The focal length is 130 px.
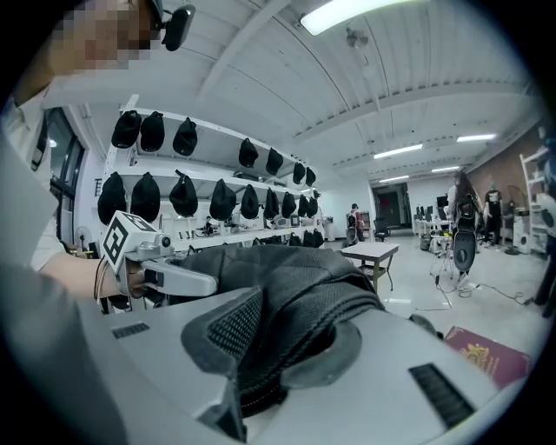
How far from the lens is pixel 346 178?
4194 millimetres

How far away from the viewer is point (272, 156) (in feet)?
3.771

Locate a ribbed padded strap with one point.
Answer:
(287, 340)

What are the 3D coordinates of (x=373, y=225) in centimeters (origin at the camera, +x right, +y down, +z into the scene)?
(350.2, 6.5, 409.4)

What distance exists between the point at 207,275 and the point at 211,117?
2530 millimetres

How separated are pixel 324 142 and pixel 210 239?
10.223 feet

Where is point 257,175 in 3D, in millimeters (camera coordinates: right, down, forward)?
(-211, -555, 1432)

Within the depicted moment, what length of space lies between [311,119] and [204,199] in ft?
7.363

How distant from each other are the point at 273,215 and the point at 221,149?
81.2 centimetres

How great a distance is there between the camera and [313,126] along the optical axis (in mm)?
2136

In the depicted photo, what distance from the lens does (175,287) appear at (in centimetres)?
12.3

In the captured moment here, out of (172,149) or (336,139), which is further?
(336,139)

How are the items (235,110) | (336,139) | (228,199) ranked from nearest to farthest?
(228,199), (235,110), (336,139)

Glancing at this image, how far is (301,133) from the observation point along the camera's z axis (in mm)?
2333

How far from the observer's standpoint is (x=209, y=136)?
34.87 inches

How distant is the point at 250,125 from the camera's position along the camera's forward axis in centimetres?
201.3

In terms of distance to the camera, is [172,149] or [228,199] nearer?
[228,199]

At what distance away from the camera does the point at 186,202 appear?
60.8cm
